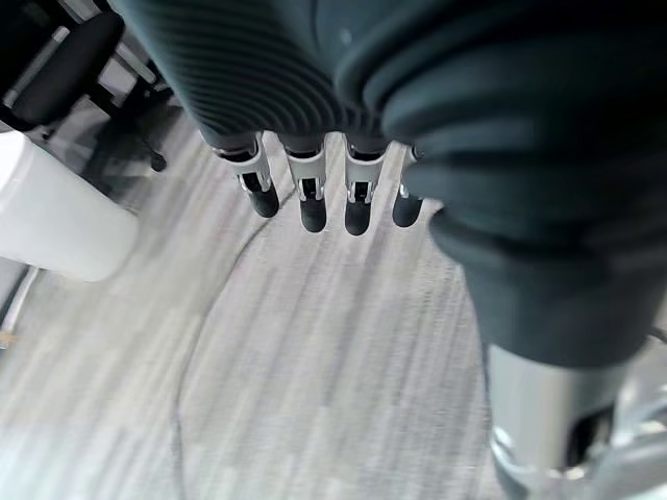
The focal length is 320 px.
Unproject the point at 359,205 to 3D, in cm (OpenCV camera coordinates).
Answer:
(0.9, -3.3, 16.6)

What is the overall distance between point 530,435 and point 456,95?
0.081 m

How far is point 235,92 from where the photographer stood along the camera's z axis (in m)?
0.075

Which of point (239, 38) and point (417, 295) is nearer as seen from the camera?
point (239, 38)

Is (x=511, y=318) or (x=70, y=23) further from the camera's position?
(x=70, y=23)

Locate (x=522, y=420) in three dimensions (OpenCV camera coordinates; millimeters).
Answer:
(45, 37, 80)

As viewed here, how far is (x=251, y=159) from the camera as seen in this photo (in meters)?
0.129

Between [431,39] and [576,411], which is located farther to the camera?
[576,411]

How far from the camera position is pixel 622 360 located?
2.64 inches

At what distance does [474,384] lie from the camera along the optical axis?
0.468 m

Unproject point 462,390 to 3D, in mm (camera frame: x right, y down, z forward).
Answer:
(176, 173, 470)

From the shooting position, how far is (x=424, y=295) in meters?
0.538

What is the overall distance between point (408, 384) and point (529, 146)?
0.498 m

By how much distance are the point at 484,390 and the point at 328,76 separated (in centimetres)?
49.2

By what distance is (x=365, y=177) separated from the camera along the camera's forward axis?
0.142m

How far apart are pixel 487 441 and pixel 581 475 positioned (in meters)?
0.417

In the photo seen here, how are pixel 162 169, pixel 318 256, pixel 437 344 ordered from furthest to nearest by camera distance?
pixel 162 169
pixel 318 256
pixel 437 344

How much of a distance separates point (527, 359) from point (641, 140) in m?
0.045

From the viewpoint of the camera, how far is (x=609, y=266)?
56mm

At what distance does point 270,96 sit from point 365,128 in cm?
2.4

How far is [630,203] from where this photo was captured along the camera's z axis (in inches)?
2.06

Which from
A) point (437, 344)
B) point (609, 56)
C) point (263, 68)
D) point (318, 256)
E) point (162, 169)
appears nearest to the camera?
point (609, 56)

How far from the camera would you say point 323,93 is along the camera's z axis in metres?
0.072
